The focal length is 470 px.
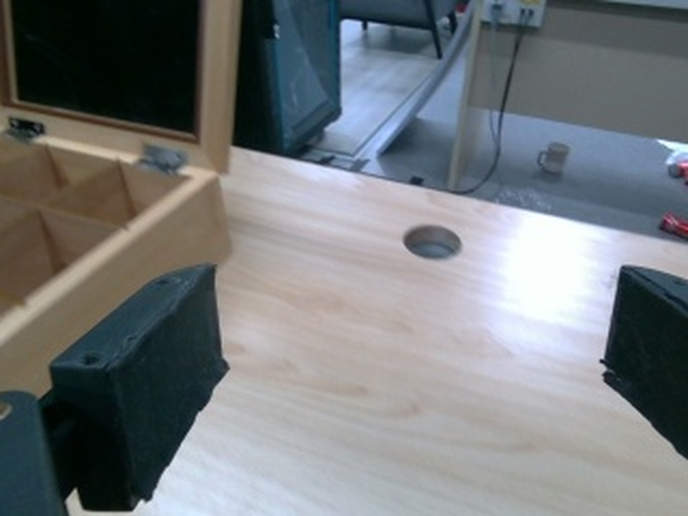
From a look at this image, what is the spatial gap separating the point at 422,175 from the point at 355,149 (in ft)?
1.088

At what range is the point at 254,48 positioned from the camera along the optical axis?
4.653 feet

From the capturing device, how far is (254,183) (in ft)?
1.569

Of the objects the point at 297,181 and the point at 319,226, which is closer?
the point at 319,226

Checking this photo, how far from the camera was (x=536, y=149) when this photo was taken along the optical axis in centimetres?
199.6

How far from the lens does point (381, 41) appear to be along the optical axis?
334.4 centimetres

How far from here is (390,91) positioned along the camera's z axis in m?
2.545

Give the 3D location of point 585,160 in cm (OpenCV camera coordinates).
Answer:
(103.2, -41.7, 192.0)

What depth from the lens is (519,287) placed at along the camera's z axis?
0.351 m

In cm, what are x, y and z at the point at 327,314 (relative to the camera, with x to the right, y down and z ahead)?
(-1.1, 4.0, 33.2)

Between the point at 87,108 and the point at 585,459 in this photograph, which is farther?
the point at 87,108

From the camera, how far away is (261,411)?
0.894 feet

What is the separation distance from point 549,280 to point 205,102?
0.947 ft

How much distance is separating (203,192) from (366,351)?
0.158 m

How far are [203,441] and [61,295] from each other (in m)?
0.105

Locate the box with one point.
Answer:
(82, 252)

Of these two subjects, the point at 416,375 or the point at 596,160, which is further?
the point at 596,160

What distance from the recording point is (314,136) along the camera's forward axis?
207.2 centimetres
